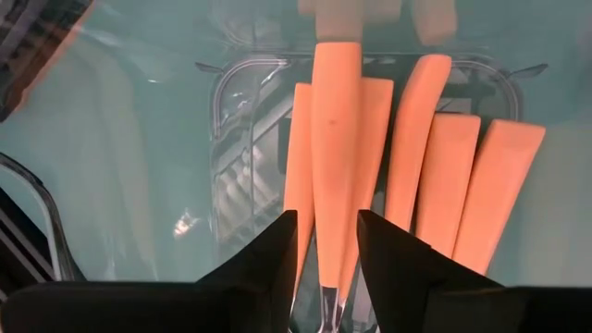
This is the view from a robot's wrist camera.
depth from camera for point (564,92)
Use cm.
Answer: 12
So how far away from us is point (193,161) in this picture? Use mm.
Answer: 167
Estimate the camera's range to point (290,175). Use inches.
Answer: 6
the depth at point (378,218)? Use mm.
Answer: 96
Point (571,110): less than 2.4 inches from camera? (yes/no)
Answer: No
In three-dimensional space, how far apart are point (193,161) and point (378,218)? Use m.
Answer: 0.11
